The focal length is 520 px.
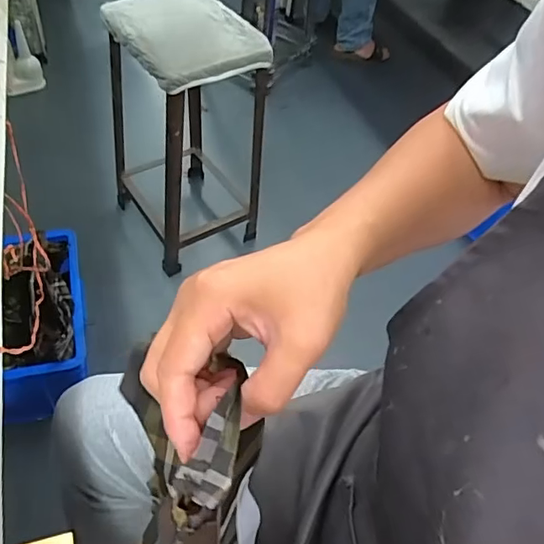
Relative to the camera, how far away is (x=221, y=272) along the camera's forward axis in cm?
24.5

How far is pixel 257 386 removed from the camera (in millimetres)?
241

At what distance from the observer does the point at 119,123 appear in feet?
4.16

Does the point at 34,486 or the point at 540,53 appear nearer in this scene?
the point at 540,53

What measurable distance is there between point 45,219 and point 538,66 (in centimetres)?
119.7

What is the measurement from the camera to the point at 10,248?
2.410 feet

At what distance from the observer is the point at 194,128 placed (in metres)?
1.40

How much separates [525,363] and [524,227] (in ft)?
0.19

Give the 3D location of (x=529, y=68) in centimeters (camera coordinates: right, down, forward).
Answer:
(13.4, -10.9, 30.1)

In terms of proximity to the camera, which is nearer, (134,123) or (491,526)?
(491,526)

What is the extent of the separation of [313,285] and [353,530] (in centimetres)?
22.8

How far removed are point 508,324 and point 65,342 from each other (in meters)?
0.81

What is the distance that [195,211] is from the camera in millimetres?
1487

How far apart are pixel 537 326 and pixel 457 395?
0.05 meters

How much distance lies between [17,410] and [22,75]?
1205mm

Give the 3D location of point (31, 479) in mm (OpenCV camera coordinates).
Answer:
(-457, 391, 940)

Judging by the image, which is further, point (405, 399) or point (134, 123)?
point (134, 123)

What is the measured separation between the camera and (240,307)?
24.0 centimetres

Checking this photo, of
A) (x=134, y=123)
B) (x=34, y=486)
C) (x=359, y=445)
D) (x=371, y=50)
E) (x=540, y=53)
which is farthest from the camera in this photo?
(x=371, y=50)

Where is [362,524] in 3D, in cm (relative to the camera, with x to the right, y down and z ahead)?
(6.0, 17.7, 38.2)

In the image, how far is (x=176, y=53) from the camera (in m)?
0.97

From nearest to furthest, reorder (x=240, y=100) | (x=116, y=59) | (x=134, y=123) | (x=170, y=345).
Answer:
(x=170, y=345) → (x=116, y=59) → (x=134, y=123) → (x=240, y=100)

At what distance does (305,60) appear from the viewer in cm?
181.9
